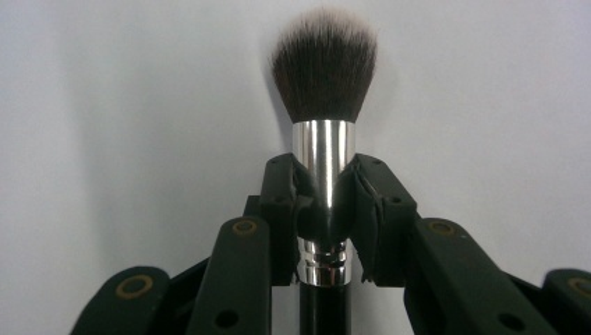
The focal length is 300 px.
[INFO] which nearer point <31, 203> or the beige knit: beige knit not visible
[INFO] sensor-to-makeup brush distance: 88 mm
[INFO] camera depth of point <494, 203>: 111 mm
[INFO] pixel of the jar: can't see any jar
